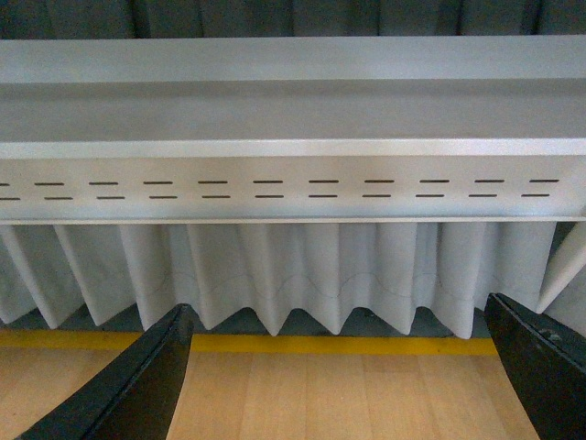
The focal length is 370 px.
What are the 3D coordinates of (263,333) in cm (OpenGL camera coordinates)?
(-6.8, -24.6, -82.3)

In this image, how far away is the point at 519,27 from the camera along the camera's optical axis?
503 millimetres

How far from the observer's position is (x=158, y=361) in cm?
7.9

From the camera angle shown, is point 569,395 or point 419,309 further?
point 419,309

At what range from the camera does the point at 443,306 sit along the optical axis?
74.2 cm

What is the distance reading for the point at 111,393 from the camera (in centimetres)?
6.7

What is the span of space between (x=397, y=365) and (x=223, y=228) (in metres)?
0.454

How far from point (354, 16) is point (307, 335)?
621 millimetres

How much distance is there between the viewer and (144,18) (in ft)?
1.800

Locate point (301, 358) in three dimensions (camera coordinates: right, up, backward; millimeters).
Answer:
(18, -284, -770)

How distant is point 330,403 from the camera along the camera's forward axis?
692mm

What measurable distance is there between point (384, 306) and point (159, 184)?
0.495 meters

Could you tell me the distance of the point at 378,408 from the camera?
0.683 meters

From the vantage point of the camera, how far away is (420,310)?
81.3 cm

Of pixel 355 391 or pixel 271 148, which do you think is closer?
pixel 271 148

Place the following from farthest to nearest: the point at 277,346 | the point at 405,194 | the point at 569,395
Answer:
the point at 277,346 > the point at 405,194 > the point at 569,395

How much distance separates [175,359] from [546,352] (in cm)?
8.3

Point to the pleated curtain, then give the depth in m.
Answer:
(301, 271), 0.787 m

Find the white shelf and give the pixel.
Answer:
(294, 115)
